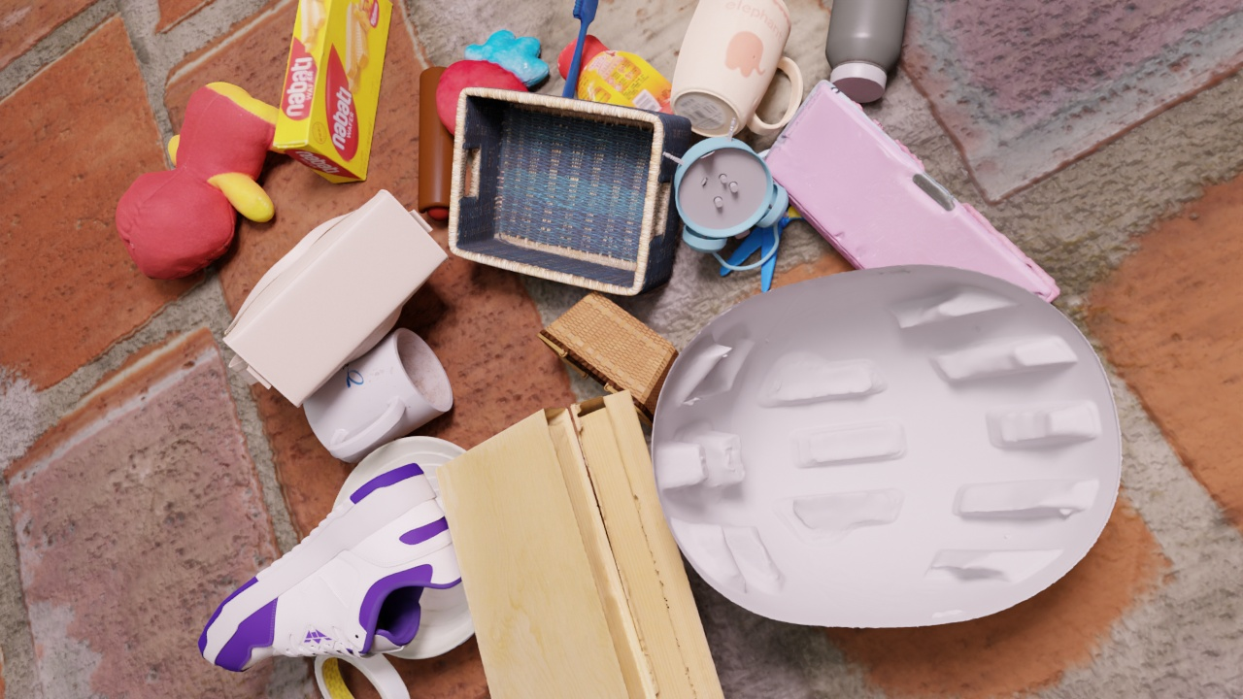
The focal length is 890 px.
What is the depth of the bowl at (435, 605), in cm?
74.5
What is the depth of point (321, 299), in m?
0.74
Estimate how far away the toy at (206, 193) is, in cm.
90.5
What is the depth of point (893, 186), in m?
0.62
